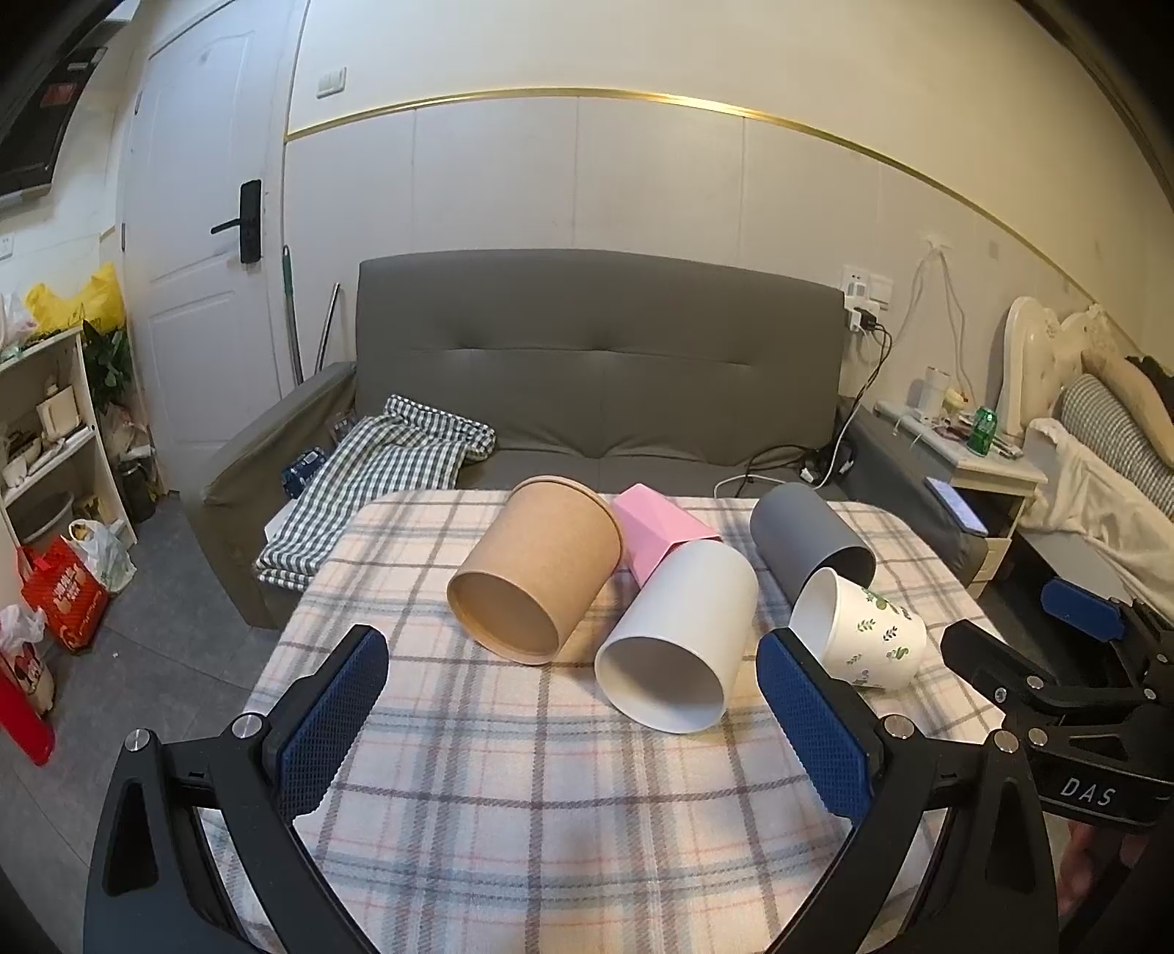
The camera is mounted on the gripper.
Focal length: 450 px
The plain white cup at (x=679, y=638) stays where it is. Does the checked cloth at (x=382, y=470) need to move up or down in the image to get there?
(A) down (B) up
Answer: (A)
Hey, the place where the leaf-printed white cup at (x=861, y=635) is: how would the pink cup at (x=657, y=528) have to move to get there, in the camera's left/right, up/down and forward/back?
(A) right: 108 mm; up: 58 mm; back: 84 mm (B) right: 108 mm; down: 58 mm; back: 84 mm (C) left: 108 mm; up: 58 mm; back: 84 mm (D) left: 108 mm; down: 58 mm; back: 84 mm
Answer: (B)
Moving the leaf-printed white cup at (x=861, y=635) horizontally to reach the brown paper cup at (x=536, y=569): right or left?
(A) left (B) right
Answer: (A)
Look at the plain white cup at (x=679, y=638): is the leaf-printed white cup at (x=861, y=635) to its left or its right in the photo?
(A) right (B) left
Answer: (A)
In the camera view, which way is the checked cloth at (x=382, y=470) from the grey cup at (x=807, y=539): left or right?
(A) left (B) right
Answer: (A)
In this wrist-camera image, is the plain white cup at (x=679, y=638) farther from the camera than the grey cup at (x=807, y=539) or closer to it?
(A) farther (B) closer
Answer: (B)
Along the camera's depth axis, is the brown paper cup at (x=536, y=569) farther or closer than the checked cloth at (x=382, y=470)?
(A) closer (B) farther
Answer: (A)
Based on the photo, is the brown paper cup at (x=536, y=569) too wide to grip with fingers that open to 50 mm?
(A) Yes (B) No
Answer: (A)
